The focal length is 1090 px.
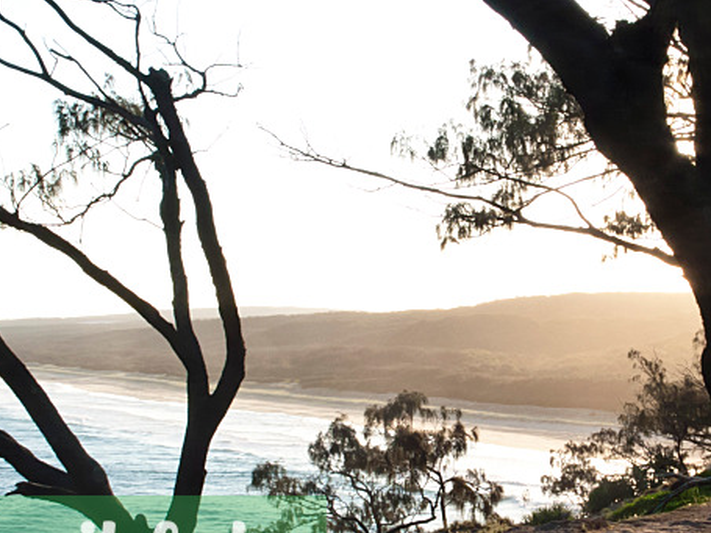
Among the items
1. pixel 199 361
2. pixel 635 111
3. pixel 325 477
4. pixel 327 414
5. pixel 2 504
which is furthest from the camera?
pixel 327 414

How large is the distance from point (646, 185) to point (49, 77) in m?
6.71

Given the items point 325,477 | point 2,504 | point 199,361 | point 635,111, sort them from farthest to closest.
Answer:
1. point 2,504
2. point 325,477
3. point 199,361
4. point 635,111

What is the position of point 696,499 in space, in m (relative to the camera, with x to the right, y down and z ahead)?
(3.75, 2.56, 11.57)

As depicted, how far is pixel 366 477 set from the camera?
24.0 m

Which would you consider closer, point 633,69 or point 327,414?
point 633,69

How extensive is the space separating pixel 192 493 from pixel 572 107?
4.98m

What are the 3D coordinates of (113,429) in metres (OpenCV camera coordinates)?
(-11.68, 8.00, 54.96)

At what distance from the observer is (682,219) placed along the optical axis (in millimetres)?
4051

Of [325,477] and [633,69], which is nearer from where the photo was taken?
[633,69]

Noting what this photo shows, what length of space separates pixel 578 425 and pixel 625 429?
88.7 ft

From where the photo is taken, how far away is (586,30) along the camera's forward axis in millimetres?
4270

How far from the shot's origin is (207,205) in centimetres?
901

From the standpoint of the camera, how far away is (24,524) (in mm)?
34853

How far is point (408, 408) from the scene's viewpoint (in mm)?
23621

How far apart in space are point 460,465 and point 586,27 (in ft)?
117

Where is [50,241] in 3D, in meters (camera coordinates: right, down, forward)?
(-2.27, -0.17, 8.70)

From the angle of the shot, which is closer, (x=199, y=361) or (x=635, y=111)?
(x=635, y=111)

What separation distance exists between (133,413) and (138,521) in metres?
57.6

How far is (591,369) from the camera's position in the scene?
7227cm

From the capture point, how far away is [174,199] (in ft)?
29.9

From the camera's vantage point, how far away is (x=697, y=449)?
2814 centimetres

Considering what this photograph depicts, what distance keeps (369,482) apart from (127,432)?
107 feet
